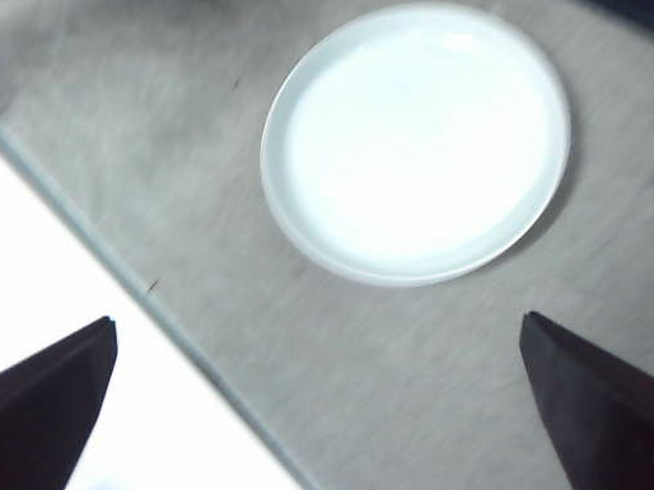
The side-to-side move that centers the gripper on the white plate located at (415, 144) is 0.061 metres to the right.
In the gripper's forward direction, the gap from the tips to the white plate measures 0.247 metres.
